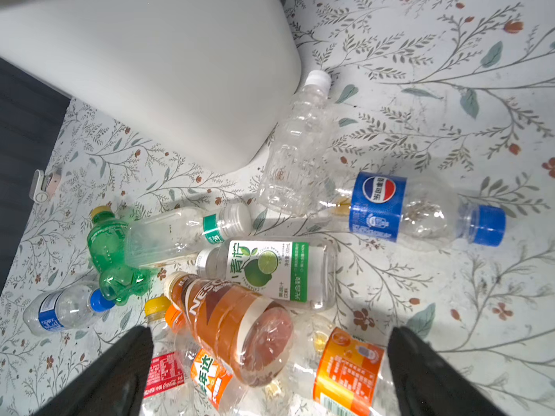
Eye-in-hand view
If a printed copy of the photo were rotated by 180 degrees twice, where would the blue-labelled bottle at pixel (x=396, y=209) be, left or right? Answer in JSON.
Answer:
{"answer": "right"}
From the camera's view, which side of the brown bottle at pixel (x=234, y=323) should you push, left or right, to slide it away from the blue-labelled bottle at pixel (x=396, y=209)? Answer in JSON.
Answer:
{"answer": "right"}
